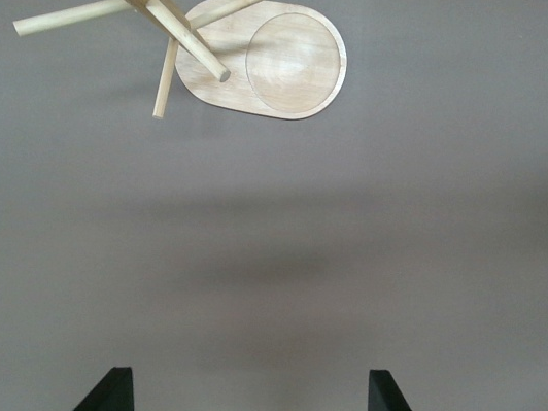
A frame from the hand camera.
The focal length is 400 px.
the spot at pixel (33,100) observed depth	52.1 centimetres
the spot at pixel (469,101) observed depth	52.7 centimetres
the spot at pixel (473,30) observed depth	50.9 centimetres
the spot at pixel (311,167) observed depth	54.4 centimetres
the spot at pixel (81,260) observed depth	56.8 centimetres
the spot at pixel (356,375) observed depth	61.4 centimetres
